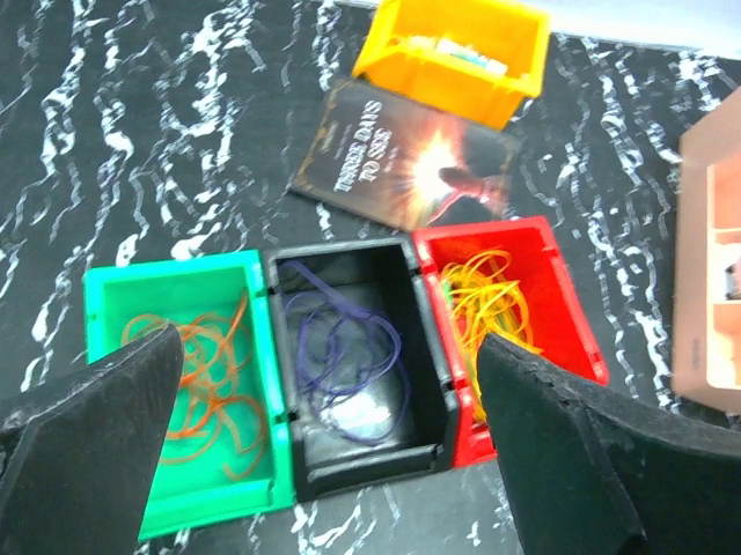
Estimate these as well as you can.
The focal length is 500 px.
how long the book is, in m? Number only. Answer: 0.203
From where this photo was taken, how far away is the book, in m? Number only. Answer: 0.503
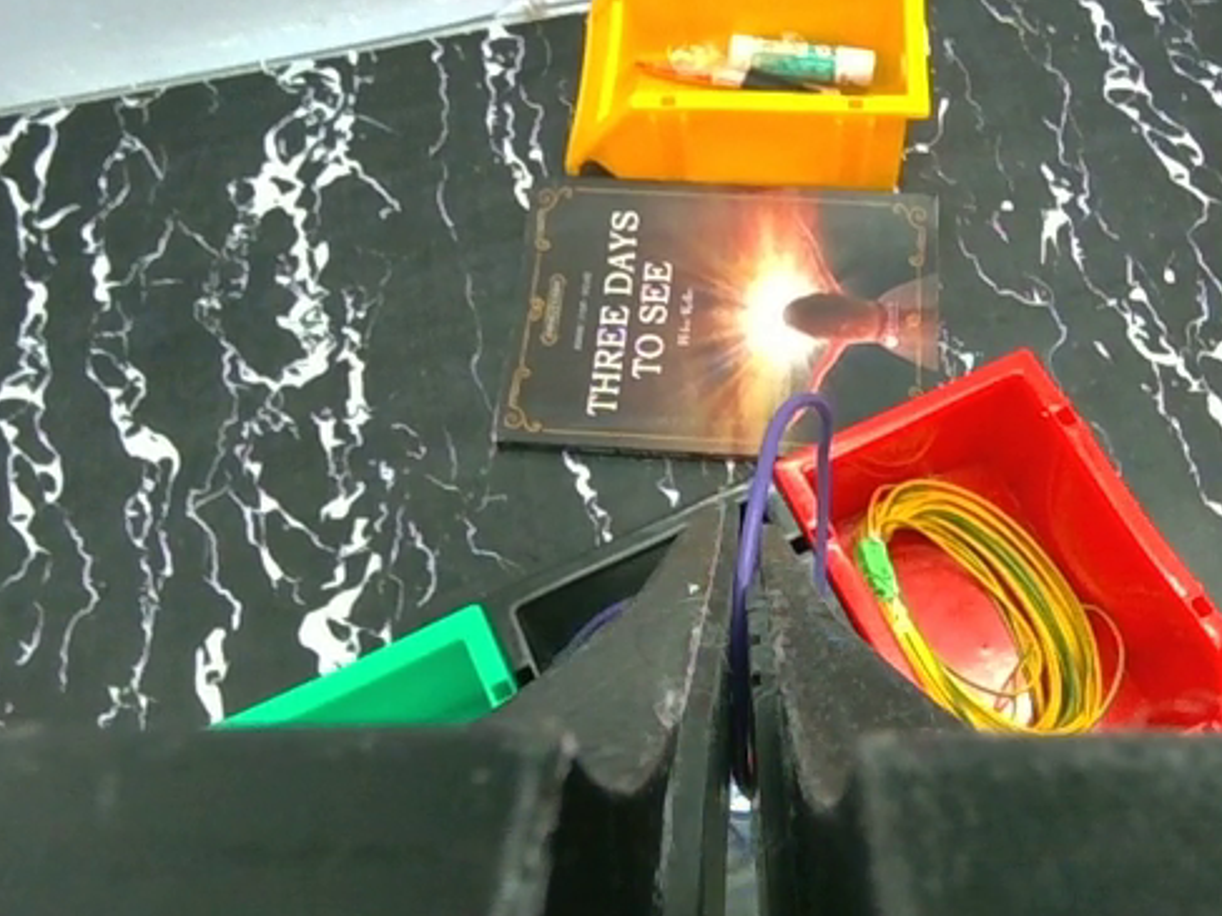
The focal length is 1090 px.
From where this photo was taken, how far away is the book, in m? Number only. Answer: 0.539
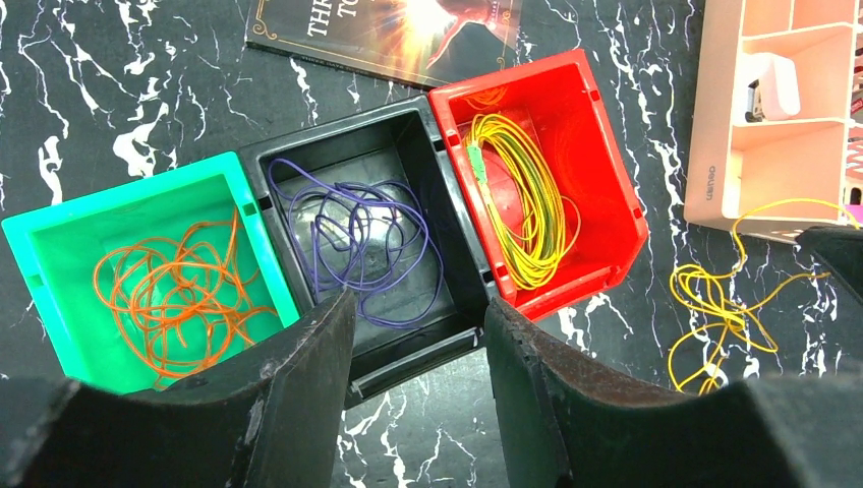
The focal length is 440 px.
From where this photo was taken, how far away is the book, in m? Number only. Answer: 0.352
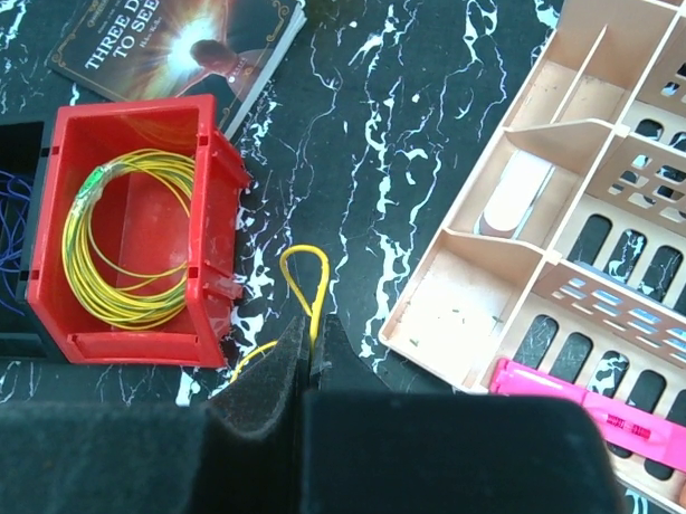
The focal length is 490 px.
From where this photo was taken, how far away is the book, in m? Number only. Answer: 0.429
